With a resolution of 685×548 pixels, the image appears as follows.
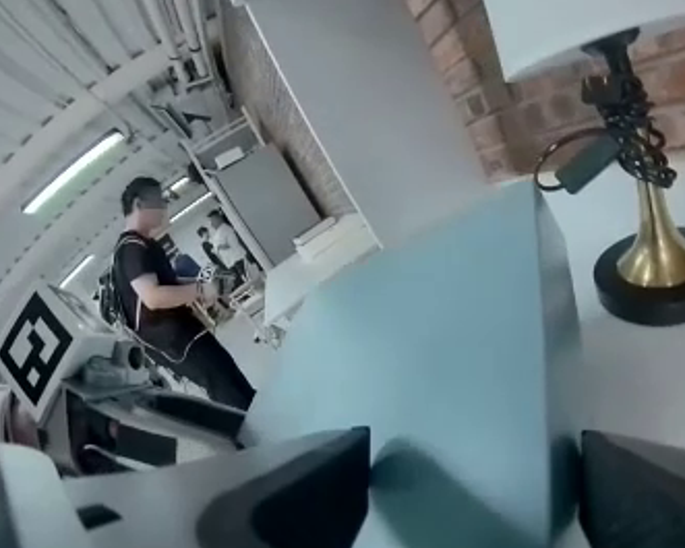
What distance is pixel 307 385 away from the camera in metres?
0.16

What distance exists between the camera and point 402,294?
5.46 inches

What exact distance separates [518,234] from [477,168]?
465mm

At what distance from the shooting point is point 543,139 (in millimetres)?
423

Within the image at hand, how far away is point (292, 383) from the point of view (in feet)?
0.56

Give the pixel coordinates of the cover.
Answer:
(450, 354)

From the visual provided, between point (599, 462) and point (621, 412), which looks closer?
point (599, 462)

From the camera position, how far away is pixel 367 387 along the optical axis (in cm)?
12.3

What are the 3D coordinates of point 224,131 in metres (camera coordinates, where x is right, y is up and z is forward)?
(-1.144, 1.276, 2.919)

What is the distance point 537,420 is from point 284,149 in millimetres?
2818

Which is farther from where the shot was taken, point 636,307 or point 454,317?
point 636,307

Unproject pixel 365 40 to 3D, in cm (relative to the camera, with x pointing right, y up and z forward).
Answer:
(0.8, 36.2, 43.8)

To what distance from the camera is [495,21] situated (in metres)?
0.15

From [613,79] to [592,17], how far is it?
73 mm

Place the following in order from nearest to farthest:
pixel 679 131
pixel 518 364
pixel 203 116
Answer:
pixel 518 364 → pixel 679 131 → pixel 203 116

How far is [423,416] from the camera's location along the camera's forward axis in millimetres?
97

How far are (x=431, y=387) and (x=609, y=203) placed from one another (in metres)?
0.38

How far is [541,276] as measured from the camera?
0.10m
